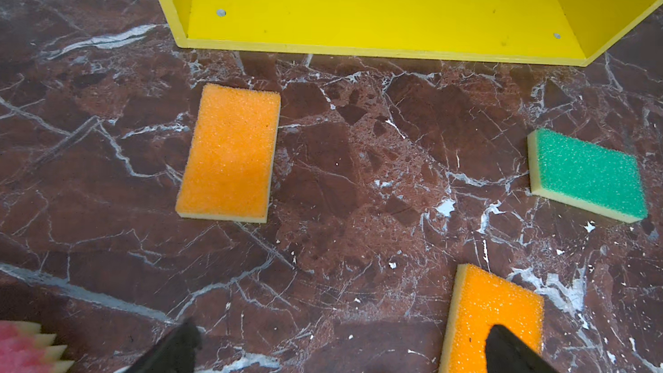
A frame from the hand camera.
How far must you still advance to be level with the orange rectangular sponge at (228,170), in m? 0.164 m
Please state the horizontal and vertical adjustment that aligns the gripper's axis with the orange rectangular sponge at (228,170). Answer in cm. Left 9.2 cm, down 2.6 cm
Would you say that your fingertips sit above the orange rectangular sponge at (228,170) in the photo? No
